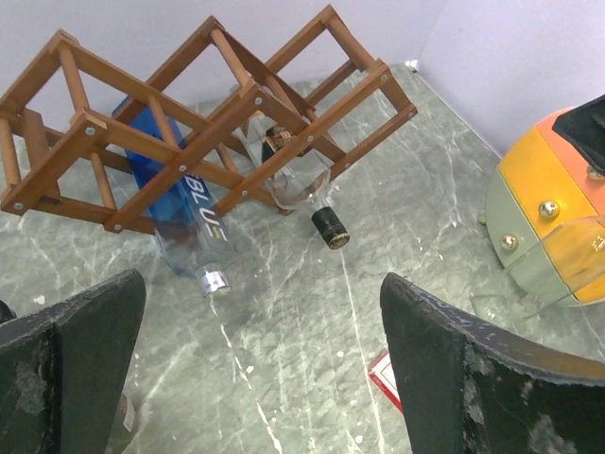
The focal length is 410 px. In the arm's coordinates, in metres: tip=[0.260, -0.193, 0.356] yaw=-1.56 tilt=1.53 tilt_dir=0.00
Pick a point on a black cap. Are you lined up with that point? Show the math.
Black cap: at (327, 222)
Spot straight below the gripper: (212, 441)
Error right in the picture ~ 0.108 m
Error up in the picture ~ 0.222 m
Picture right, in the arm's axes = (cos(yaw), sin(yaw)) = (cos(-1.56), sin(-1.56)) = (0.011, -1.000)
Picture up, in the arm's axes = (-sin(yaw), cos(yaw)) = (1.000, 0.011)
Move = error right * picture right + error up * picture up = 0.108 * (0.011, -1.000) + 0.222 * (1.000, 0.011) = (0.223, -0.106) m
New position = tip + move = (0.260, -0.193) + (0.223, -0.106) = (0.483, -0.299) m
Length of the move = sqrt(0.223**2 + (-0.106)**2) = 0.247 m
Lined up (within 0.02 m)? 0.247 >= 0.02, so no
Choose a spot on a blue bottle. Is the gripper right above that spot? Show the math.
Blue bottle: at (197, 246)
Spot straight below the gripper: (212, 441)
Error right in the picture ~ -0.039 m
Error up in the picture ~ 0.171 m
Picture right, in the arm's axes = (cos(yaw), sin(yaw)) = (cos(-1.56), sin(-1.56)) = (0.011, -1.000)
Picture up, in the arm's axes = (-sin(yaw), cos(yaw)) = (1.000, 0.011)
Move = error right * picture right + error up * picture up = -0.039 * (0.011, -1.000) + 0.171 * (1.000, 0.011) = (0.171, 0.041) m
New position = tip + move = (0.260, -0.193) + (0.171, 0.041) = (0.431, -0.152) m
Length of the move = sqrt(0.171**2 + 0.041**2) = 0.176 m
Lined up (within 0.02 m)? 0.176 >= 0.02, so no
